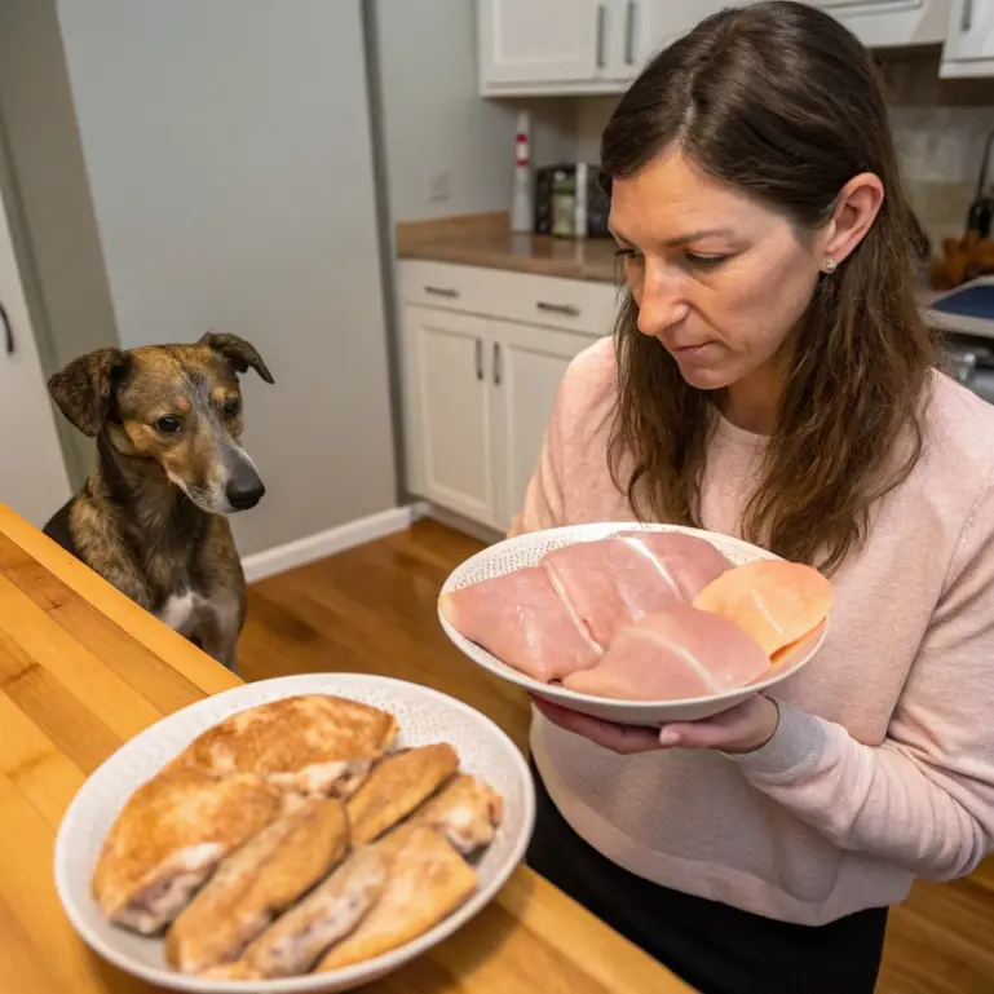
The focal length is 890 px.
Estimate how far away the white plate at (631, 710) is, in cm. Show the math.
Endpoints: (442, 593), (825, 627)
True size ≈ 27.7 cm
Apparent size = sqrt((825 - 442)^2 + (627 - 593)^2) = 385 px
Depth = focal length * true size / apparent size = 890 * 27.7 / 385 = 64.0 cm
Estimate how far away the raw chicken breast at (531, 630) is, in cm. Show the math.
Endpoints: (487, 579), (556, 680)
True size ≈ 9.4 cm
Apparent size = sqrt((556 - 487)^2 + (680 - 579)^2) = 122 px
Depth = focal length * true size / apparent size = 890 * 9.4 / 122 = 68.6 cm
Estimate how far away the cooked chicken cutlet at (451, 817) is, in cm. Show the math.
Endpoints: (427, 801), (491, 841)
True size ≈ 4.7 cm
Apparent size = sqrt((491 - 427)^2 + (841 - 801)^2) = 75 px
Depth = focal length * true size / apparent size = 890 * 4.7 / 75 = 55.8 cm
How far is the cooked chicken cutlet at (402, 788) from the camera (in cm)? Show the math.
Endpoints: (350, 839), (453, 749)
True size ≈ 8.8 cm
Apparent size = sqrt((453 - 350)^2 + (839 - 749)^2) = 137 px
Depth = focal length * true size / apparent size = 890 * 8.8 / 137 = 57.2 cm
